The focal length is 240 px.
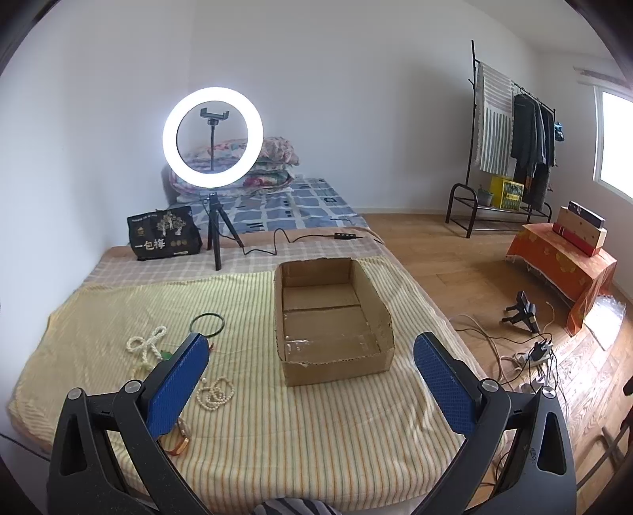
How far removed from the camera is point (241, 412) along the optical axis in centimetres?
28.3

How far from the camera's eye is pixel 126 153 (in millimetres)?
744

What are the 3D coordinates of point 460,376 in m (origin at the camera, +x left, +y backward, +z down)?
(-0.053, -0.068, 0.040)

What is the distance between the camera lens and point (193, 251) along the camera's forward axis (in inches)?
26.50

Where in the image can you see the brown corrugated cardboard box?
(336, 358)

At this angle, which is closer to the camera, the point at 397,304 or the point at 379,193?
the point at 397,304

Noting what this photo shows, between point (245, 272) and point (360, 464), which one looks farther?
point (245, 272)

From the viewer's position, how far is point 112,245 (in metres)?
0.71

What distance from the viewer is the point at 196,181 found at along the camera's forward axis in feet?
1.80

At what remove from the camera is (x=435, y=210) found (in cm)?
205.6

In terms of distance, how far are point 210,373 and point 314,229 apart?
59.8 centimetres

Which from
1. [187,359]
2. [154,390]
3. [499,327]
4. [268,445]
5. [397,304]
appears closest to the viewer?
[154,390]

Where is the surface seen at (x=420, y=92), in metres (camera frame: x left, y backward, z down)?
(-0.890, -1.480, -1.399)

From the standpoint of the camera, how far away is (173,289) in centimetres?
51.9

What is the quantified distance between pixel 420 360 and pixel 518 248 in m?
1.69

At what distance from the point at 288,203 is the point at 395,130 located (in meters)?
1.19

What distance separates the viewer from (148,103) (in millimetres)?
827

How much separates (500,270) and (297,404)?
4.980 feet

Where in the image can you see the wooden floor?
[454,253]
